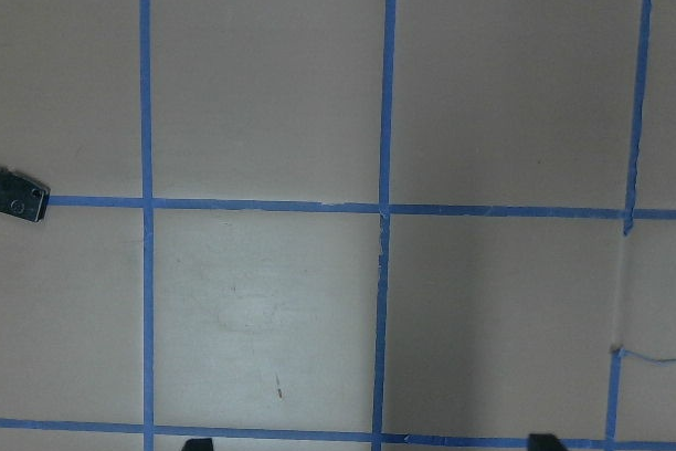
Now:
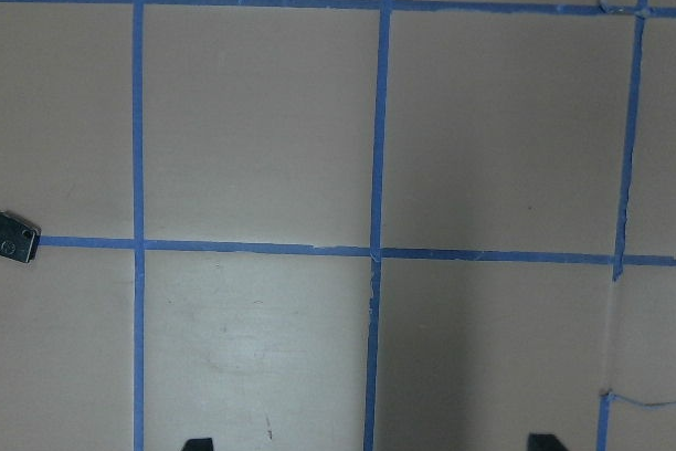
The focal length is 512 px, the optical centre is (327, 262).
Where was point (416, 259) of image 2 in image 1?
[425, 215]
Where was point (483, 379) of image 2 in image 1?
[493, 336]
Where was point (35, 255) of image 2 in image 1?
[45, 215]
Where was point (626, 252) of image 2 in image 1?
[637, 206]
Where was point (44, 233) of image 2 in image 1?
[53, 192]
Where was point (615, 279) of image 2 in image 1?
[626, 233]
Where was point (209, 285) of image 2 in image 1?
[218, 243]
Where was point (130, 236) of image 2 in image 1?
[139, 194]
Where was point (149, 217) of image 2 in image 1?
[158, 175]
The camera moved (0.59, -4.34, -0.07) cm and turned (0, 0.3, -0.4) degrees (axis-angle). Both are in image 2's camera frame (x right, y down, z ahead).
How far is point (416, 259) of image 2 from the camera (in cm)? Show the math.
In image 1: (425, 215)
Lens distortion: small
Corrected for the turn = (425, 215) rotated by (0, -0.3, 0.4) degrees = (423, 216)
Shift in y = 216 - 259 = -43 px
Pixels from centre = 216 - 262 = -46 px
Depth = (focal length * move down - pixels from centre * move ahead) / shift = (512 * (-4.34) - (-46) * (-0.07)) / (-43) = (-2222.08 - 3.22) / (-43) = -2225.3 / (-43) = 51.8 cm
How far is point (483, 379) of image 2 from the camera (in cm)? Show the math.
In image 1: (493, 336)
Lens distortion: small
Corrected for the turn = (493, 336) rotated by (0, -0.3, 0.4) degrees = (490, 337)
Shift in y = 337 - 379 = -42 px
Pixels from centre = 337 - 262 = 75 px
Depth = (focal length * move down - pixels from centre * move ahead) / shift = (512 * (-4.34) - 75 * (-0.07)) / (-42) = (-2222.08 - (-5.25)) / (-42) = -2216.83 / (-42) = 52.8 cm
